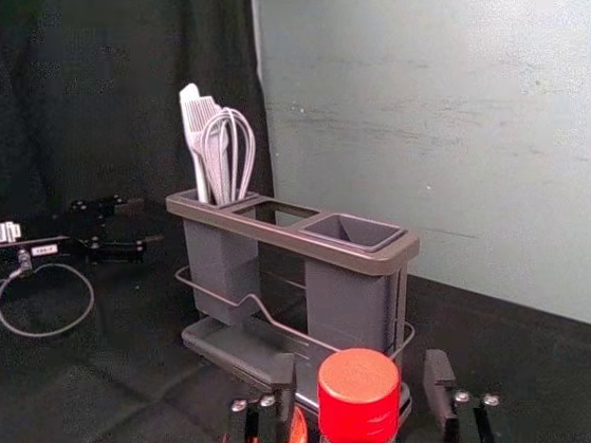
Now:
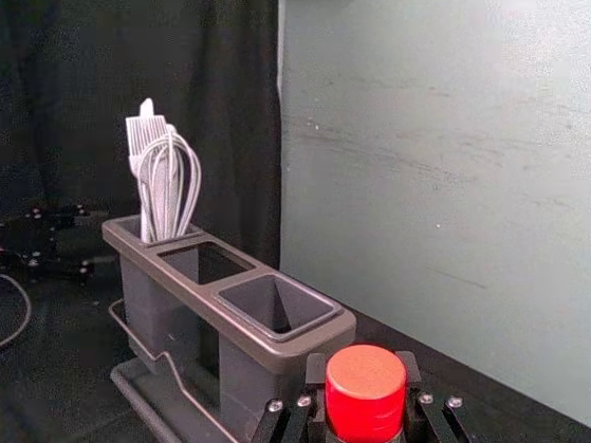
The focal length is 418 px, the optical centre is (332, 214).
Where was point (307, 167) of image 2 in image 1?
[295, 150]
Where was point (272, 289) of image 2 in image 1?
[337, 227]
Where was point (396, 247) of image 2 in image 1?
[391, 213]
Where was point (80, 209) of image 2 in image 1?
[118, 198]
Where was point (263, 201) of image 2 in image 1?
[256, 187]
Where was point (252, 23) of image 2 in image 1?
[228, 16]
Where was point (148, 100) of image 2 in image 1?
[191, 85]
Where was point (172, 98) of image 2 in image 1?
[160, 93]
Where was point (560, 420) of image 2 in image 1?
[566, 321]
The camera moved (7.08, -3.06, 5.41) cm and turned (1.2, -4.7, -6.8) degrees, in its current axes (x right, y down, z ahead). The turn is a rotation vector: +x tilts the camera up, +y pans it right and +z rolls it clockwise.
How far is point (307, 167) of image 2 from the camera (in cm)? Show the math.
Same point in image 1: (295, 150)
Lens distortion: small
Without the rotation = (295, 150) rotated by (-1.2, 4.7, 6.8) degrees = (337, 157)
Disparity in x = 337 - 307 = 30 px
Pixels from centre = 337 - 332 = 5 px
Depth = (focal length * move right - pixels from centre * move ahead) / disparity = (418 * 7.08 - 5 * 5.41) / 30 = (2959.44 - 27.05) / 30 = 2932.39 / 30 = 97.7 cm
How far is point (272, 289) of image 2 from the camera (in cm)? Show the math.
Same point in image 1: (337, 227)
Lens distortion: small
Without the rotation = (337, 227) rotated by (-1.2, 4.7, 6.8) degrees = (369, 238)
Disparity in x = 369 - 272 = 97 px
Pixels from centre = 369 - 332 = 37 px
Depth = (focal length * move right - pixels from centre * move ahead) / disparity = (418 * 7.08 - 37 * 5.41) / 97 = (2959.44 - 200.17) / 97 = 2759.27 / 97 = 28.4 cm
